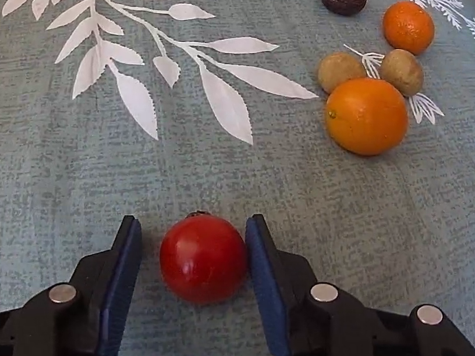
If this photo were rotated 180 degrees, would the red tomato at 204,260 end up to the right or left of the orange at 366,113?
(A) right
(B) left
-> (A)
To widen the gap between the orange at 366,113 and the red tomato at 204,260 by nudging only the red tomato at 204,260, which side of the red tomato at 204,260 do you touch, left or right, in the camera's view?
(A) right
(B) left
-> (A)
